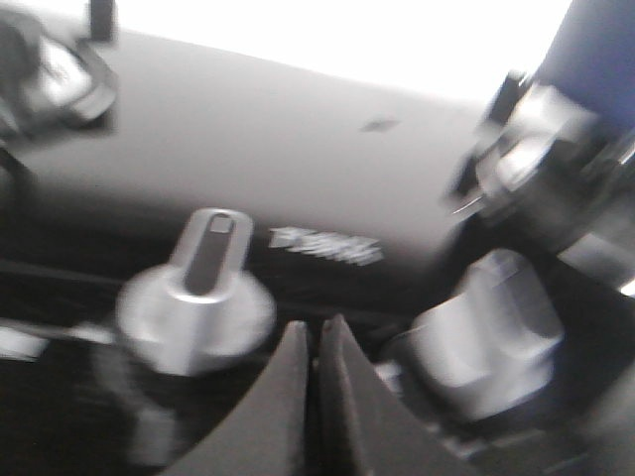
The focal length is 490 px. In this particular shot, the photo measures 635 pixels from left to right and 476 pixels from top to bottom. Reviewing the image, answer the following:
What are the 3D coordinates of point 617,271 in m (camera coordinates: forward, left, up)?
(0.279, -0.169, -0.030)

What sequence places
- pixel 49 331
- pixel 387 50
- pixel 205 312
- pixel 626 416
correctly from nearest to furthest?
pixel 205 312
pixel 49 331
pixel 626 416
pixel 387 50

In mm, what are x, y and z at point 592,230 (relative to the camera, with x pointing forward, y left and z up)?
(289, -161, -7)

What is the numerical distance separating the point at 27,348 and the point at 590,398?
0.688ft

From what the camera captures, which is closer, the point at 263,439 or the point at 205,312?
the point at 263,439

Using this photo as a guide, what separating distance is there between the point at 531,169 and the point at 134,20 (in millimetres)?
417

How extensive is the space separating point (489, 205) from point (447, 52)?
29.7 centimetres

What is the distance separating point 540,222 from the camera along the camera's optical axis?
1.011 ft

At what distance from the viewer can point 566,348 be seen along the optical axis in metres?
0.223

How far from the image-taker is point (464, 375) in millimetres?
160

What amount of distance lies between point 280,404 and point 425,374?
0.418 ft

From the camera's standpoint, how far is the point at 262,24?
1.737 feet

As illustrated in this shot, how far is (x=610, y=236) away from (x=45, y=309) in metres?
0.288

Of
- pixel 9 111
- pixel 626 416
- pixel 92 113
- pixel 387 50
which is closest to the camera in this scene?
pixel 626 416

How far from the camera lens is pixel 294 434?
2.62 inches

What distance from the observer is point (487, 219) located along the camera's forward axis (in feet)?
1.010

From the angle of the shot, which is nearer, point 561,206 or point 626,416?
point 626,416

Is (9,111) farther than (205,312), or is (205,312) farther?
(9,111)

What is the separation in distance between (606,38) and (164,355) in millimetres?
286

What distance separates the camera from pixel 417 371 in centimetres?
18.9

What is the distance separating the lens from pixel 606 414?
196 mm

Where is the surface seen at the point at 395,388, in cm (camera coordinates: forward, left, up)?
(17.9, -2.8, -6.2)

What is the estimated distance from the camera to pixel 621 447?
7.23 inches
